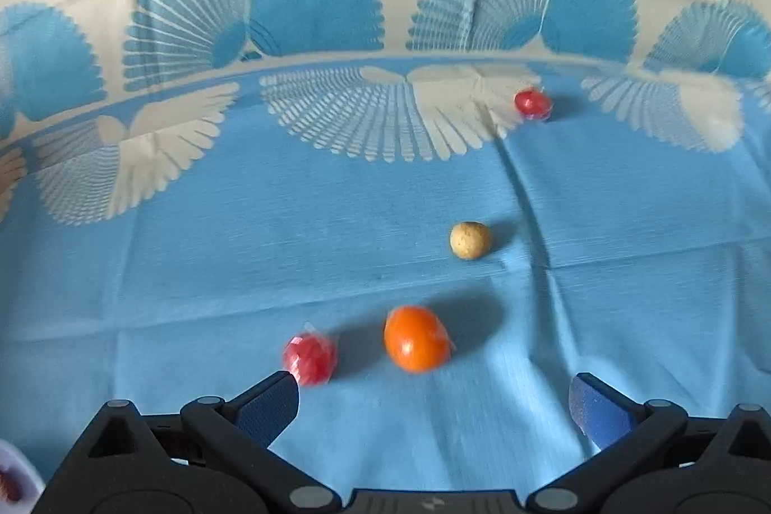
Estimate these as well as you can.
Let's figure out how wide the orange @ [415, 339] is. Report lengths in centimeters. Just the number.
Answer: 3
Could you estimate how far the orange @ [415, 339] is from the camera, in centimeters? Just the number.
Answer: 22
